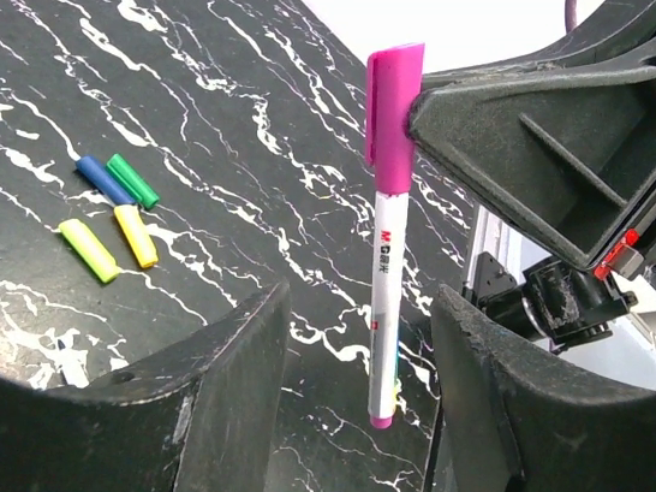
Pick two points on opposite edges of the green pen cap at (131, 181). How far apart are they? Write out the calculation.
Real size ≈ 4.1 cm
Edge pixels: (109, 159), (154, 204)
Size in the image = √((154 - 109)² + (204 - 159)²) = 64 px
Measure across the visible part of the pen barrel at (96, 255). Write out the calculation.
Real size ≈ 4.3 cm
Edge pixels: (66, 220), (114, 277)
Size in the image = √((114 - 66)² + (277 - 220)²) = 75 px
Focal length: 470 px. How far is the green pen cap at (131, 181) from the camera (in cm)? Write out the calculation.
Distance = focal length · real size / size in the image = 470 · 4.1 / 64 = 30.1 cm
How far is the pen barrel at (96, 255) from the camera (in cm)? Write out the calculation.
Distance = focal length · real size / size in the image = 470 · 4.3 / 75 = 26.9 cm
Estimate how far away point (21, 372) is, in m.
0.236
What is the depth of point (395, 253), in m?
0.145
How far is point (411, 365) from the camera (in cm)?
42.6
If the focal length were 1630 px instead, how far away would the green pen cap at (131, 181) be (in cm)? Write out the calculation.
Distance = focal length · real size / size in the image = 1630 · 4.1 / 64 = 104.4 cm
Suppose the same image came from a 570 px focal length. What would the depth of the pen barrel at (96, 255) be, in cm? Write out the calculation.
Distance = focal length · real size / size in the image = 570 · 4.3 / 75 = 32.7 cm
